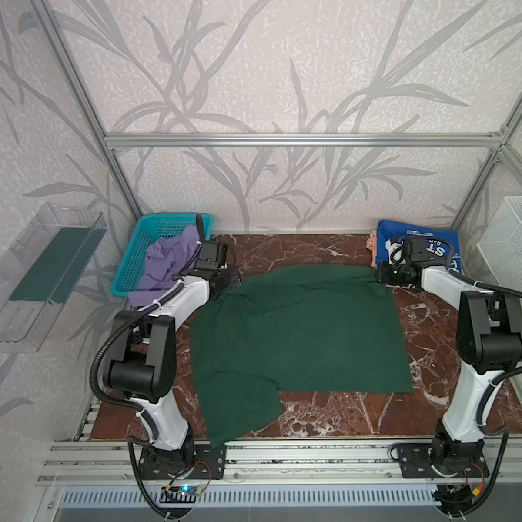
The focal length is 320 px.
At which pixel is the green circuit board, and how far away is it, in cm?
(185, 493), 71.5 cm
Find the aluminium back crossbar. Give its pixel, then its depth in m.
(469, 140), 0.965 m
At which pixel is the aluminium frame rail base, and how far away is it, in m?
(106, 463), 0.762 m
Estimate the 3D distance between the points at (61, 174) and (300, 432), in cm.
89.5
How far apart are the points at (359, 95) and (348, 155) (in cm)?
18.9
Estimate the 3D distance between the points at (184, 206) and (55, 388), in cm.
68.3
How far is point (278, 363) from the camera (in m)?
0.918
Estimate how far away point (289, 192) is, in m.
1.150
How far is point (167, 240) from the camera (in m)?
1.193
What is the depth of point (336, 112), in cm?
93.5
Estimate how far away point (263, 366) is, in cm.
91.1
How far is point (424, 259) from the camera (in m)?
0.826
